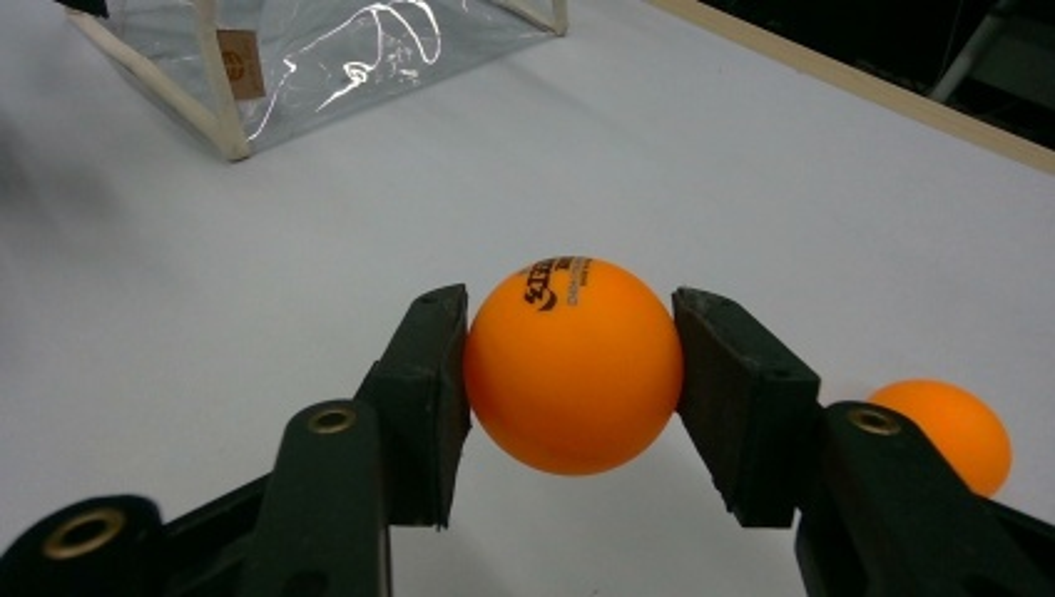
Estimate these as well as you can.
How far away from the viewer does the orange ball seen at (573, 347) sit? A rough figure will do. Tell me briefly. Answer: Approximately 3 inches.
I'm wondering whether the orange ball seen at (573, 347) is less wide than 0.6 inches. Answer: No.
